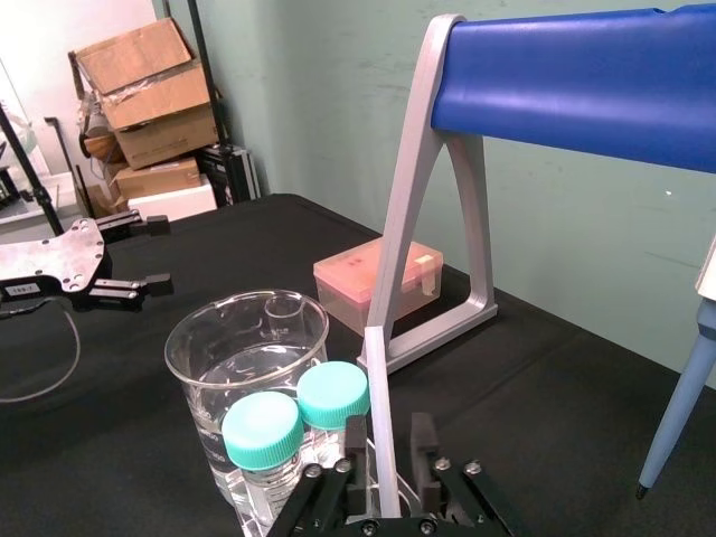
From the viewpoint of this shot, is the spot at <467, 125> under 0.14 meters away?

No.

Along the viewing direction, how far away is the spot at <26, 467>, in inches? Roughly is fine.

Maybe 13 inches.

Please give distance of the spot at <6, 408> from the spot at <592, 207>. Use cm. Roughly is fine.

My estimate is 75 centimeters.

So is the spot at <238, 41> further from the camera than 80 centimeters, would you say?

Yes.

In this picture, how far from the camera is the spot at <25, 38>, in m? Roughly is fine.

It's 2.06 meters away.

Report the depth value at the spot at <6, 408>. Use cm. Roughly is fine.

It's roughly 39 centimeters from the lens.

